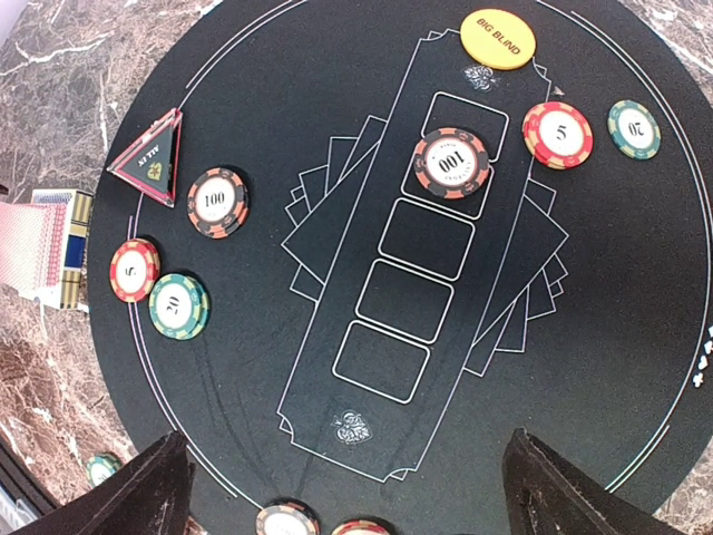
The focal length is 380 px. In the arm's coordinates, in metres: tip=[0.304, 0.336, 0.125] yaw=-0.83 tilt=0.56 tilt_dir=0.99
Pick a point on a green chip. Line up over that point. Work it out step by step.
Green chip: pixel (635, 130)
Going straight down, the gripper lands at: (379, 382)
Offset right in the picture ≈ 0.166 m
Offset up in the picture ≈ 0.143 m
Picture right, in the arm's axes = (cos(yaw), sin(yaw)) = (cos(-0.83), sin(-0.83)) = (0.675, -0.738)
Picture up, in the arm's axes = (-sin(yaw), cos(yaw)) = (0.738, 0.675)
Move = offset right × picture right + offset up × picture up = 0.166 × (0.675, -0.738) + 0.143 × (0.738, 0.675) = (0.218, -0.026) m
New position = tip + move = (0.304, 0.336) + (0.218, -0.026) = (0.522, 0.310) m
Length of the move = √(0.218² + (-0.026)²) = 0.220 m
Lined up before the move (within 0.02 m)? 0.220 ≥ 0.02, so no
